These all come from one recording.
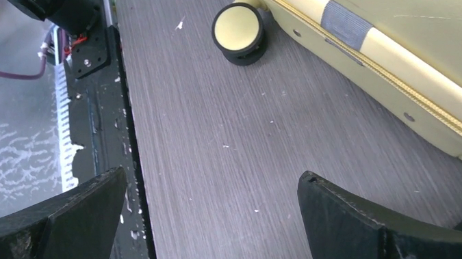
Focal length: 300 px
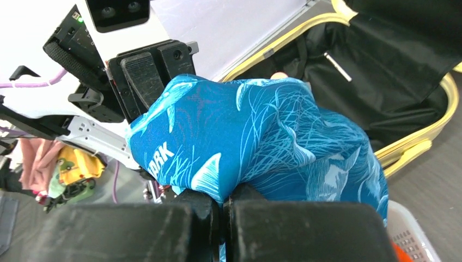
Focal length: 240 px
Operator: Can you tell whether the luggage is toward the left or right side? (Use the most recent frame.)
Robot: right
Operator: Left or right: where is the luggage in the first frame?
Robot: right
